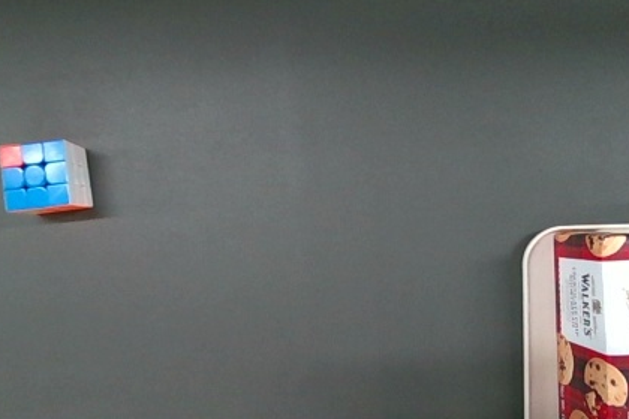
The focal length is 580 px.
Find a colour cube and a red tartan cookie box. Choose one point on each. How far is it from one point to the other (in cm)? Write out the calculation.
Colour cube: pixel (45, 175), depth ~ 48.2 cm
Red tartan cookie box: pixel (604, 270), depth ~ 44.5 cm
Gap across the image ~ 45.1 cm
Depth gap = 48.2 - 44.5 = 3.7 cm
Distance = sqrt(gap across the image**2 + depth gap**2) = sqrt(45.1**2 + 3.7**2) = 45.3 cm
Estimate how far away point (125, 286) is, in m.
0.540
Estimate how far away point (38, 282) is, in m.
0.542
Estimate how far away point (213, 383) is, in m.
0.541
